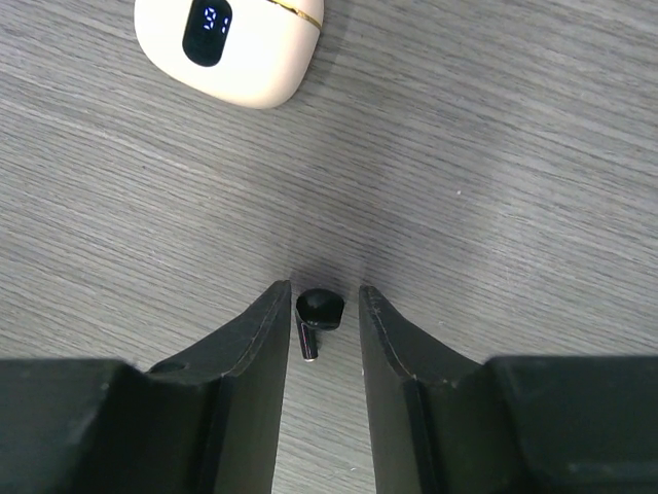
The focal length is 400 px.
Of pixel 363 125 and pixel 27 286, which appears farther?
pixel 27 286

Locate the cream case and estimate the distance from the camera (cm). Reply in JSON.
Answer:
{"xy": [258, 62], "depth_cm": 11.2}

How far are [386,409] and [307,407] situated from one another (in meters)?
0.100

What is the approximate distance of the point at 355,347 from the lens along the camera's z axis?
0.158 meters

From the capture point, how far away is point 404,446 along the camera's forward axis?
6.0 centimetres

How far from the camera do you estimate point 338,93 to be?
132mm

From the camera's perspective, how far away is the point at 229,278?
6.15 inches

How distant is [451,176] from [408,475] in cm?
9.6

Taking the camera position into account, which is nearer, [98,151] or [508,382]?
[508,382]

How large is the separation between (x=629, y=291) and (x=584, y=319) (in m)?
0.017

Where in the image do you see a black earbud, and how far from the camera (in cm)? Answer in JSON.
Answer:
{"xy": [317, 307], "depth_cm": 14.9}

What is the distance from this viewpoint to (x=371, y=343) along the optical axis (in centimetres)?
10.1

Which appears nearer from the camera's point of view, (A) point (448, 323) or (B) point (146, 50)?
(B) point (146, 50)

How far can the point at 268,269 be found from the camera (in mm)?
153

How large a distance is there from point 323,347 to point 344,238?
0.150ft

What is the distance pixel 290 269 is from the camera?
152 millimetres

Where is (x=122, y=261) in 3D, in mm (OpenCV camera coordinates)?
(-83, 6, 160)

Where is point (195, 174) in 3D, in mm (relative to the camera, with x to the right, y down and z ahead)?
(-49, -26, 146)

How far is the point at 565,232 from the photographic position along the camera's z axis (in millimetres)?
135
